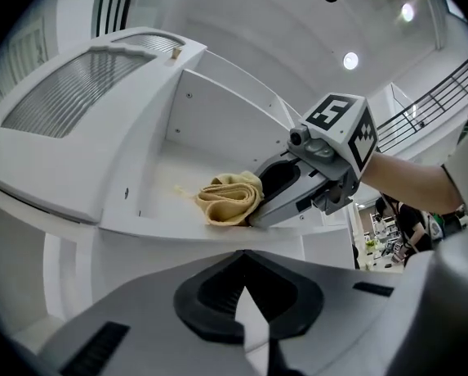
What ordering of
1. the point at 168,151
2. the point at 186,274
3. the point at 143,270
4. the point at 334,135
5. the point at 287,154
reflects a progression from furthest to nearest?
the point at 168,151
the point at 143,270
the point at 287,154
the point at 334,135
the point at 186,274

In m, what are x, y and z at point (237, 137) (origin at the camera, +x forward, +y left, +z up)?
(0.392, -0.010, 0.169)

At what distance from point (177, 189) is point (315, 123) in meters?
0.361

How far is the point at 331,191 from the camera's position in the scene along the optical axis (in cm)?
12.7

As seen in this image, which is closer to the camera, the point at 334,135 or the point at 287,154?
the point at 334,135

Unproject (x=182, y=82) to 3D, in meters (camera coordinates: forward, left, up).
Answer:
(0.223, 0.123, 0.244)

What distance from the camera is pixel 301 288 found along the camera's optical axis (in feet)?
0.146

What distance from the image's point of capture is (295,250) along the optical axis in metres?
0.526

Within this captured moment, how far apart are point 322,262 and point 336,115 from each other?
63.5 centimetres

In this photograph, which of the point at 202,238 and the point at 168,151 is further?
the point at 168,151

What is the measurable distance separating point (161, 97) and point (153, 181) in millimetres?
236

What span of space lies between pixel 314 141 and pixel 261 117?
249 mm

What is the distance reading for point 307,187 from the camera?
11.3cm

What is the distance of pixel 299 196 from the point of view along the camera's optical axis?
11.5 centimetres

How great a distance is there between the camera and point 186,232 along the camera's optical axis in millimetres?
108

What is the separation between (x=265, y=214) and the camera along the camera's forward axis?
5.11 inches

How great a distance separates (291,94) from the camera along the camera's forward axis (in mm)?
3024
